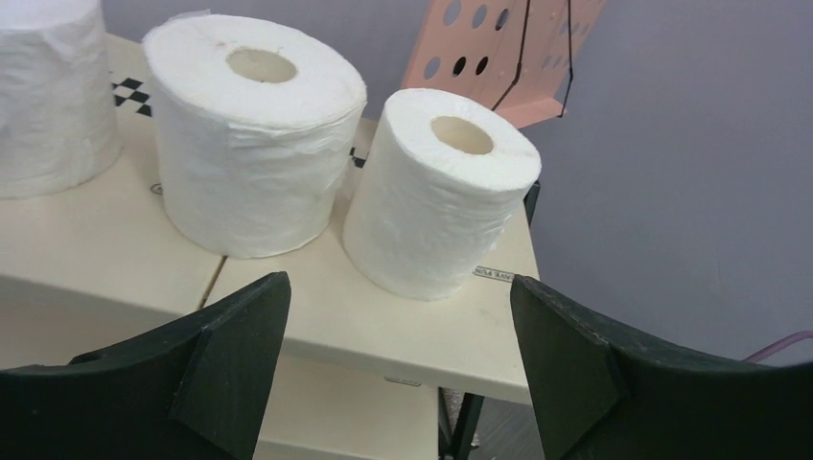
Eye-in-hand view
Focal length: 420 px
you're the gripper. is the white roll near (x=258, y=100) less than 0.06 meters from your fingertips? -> no
